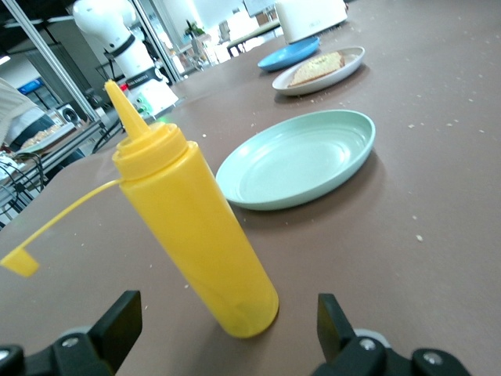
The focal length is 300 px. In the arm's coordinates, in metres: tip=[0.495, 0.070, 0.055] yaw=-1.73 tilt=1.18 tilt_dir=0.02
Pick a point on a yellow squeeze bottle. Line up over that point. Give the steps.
Yellow squeeze bottle: pixel (200, 236)
Where the gripper would land: (274, 357)
Offset right in the image ≈ -0.004 m
Offset up in the image ≈ 0.019 m
Image right, in the arm's axes = (cos(yaw), sin(yaw)) = (cos(-1.73), sin(-1.73)) = (-0.159, -0.987)
Image up, in the arm's axes = (-sin(yaw), cos(yaw)) = (0.987, -0.159)
Move = offset right × image right + offset up × image up = -0.004 × (-0.159, -0.987) + 0.019 × (0.987, -0.159) = (0.019, 0.001) m
Target = tip + move = (0.495, 0.070) + (0.019, 0.001) = (0.514, 0.071) m
Distance to move = √(0.019² + 0.001²) = 0.019 m
Lined up already (within 0.02 m)? 0.019 < 0.02, so yes
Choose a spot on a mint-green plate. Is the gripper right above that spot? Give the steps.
Mint-green plate: pixel (301, 160)
Where the gripper would land: (274, 357)
Offset right in the image ≈ 0.057 m
Offset up in the image ≈ 0.234 m
Image right, in the arm's axes = (cos(yaw), sin(yaw)) = (cos(-1.73), sin(-1.73)) = (-0.159, -0.987)
Image up, in the arm's axes = (-sin(yaw), cos(yaw)) = (0.987, -0.159)
Move = offset right × image right + offset up × image up = 0.057 × (-0.159, -0.987) + 0.234 × (0.987, -0.159) = (0.222, -0.093) m
Target = tip + move = (0.495, 0.070) + (0.222, -0.093) = (0.717, -0.023) m
Distance to move = √(0.222² + (-0.093)²) = 0.241 m
Lined up (within 0.02 m)? 0.241 ≥ 0.02, so no
